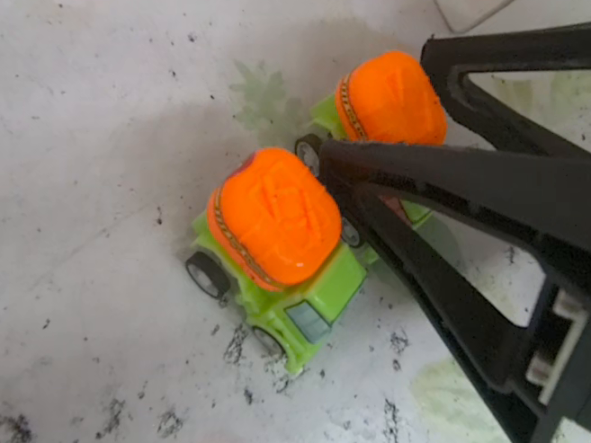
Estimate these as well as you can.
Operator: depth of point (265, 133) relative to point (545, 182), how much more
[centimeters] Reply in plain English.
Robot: Around 7.0 cm, I think.
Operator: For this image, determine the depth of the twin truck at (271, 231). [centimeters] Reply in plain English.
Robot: 13.8 cm, roughly.
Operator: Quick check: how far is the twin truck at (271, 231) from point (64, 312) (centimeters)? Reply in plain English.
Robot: About 5.5 cm apart.
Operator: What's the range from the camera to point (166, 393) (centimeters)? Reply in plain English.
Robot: Around 15.9 cm.
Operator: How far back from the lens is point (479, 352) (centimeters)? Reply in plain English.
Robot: 14.0 cm, roughly.
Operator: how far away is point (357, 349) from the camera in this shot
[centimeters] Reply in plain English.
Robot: 18.2 cm or so.
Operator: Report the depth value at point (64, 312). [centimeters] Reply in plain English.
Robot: About 15.2 cm from the camera.
